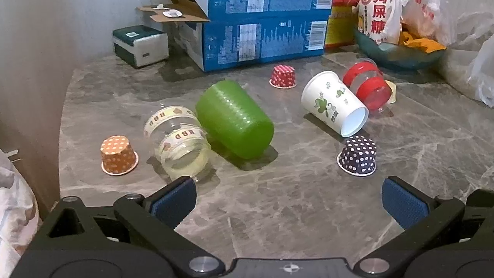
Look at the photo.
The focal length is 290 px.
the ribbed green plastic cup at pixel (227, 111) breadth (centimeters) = 6
